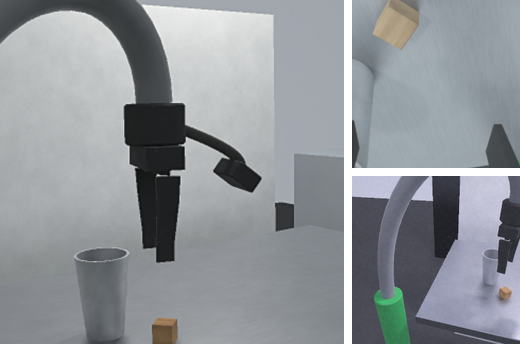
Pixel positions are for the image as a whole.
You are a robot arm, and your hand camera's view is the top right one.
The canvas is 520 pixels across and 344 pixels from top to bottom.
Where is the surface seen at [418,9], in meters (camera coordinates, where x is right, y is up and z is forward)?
(-0.015, 0.064, 0.210)

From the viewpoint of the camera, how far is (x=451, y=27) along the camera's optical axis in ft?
0.728

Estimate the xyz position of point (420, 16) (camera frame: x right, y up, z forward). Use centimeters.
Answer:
(-1.3, 5.9, 21.4)

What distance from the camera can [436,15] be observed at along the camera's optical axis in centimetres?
21.4

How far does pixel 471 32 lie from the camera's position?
22.6 cm

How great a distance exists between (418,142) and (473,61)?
0.139 metres

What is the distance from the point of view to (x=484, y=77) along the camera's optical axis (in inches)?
10.22

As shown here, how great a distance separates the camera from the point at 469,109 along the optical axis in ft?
0.944

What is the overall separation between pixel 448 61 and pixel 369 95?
84 mm

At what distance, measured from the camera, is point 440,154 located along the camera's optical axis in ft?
1.111

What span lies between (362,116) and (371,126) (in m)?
0.114

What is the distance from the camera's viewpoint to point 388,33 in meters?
0.193

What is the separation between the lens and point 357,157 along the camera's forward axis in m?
0.161

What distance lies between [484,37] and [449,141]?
0.152 metres
